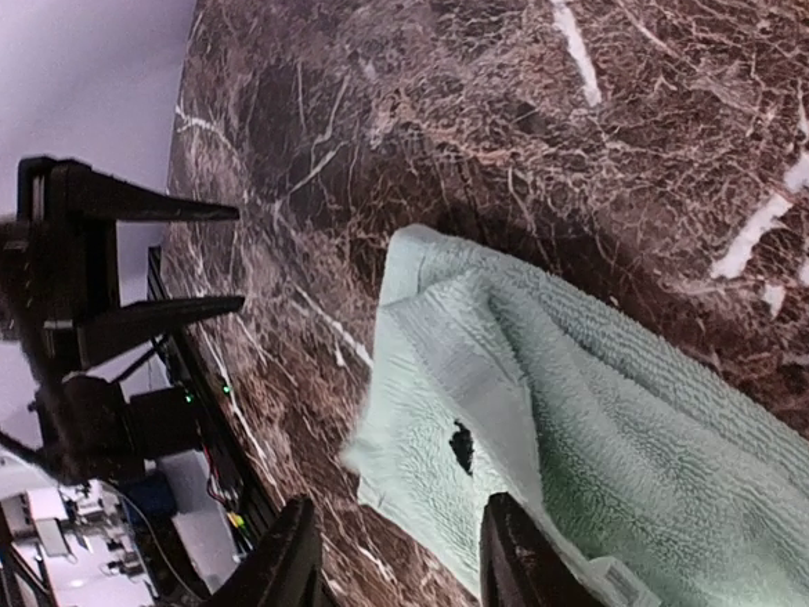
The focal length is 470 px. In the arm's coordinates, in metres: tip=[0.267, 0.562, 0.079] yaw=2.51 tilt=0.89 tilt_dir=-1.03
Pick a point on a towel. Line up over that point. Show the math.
Towel: at (647, 468)
Spot straight below the gripper: (558, 424)
Gap right in the picture ≈ 0.036 m
Gap up in the picture ≈ 0.005 m, ignoring height (the point only appears below the landing spot because of the viewpoint)
Picture right, in the arm's axes = (cos(yaw), sin(yaw)) = (cos(2.51), sin(2.51)) = (-0.807, 0.590)
Picture up, in the arm's axes = (-sin(yaw), cos(yaw)) = (-0.590, -0.807)
Move = gap right × picture right + gap up × picture up = 0.036 × (-0.807, 0.590) + 0.005 × (-0.590, -0.807) = (-0.032, 0.017) m
New position = tip + move = (0.267, 0.562) + (-0.032, 0.017) = (0.235, 0.579) m
Length of the move = √((-0.032)² + 0.017²) = 0.036 m
Lined up to begin with (within 0.02 m)? 0.036 ≥ 0.02, so no
